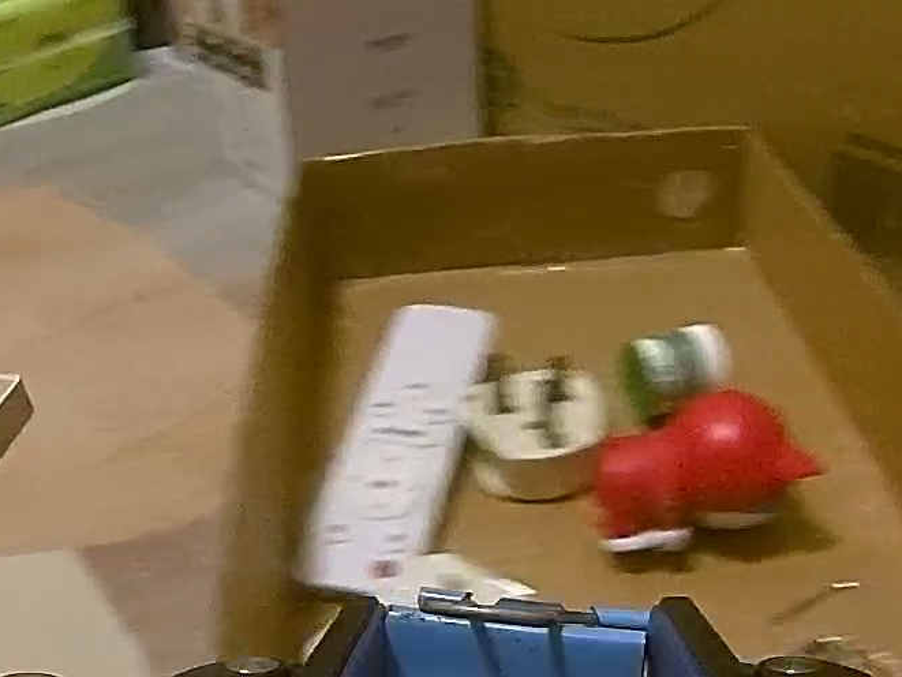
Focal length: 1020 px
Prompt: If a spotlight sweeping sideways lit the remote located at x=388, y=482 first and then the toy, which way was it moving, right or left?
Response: right

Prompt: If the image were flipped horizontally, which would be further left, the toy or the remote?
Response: the toy

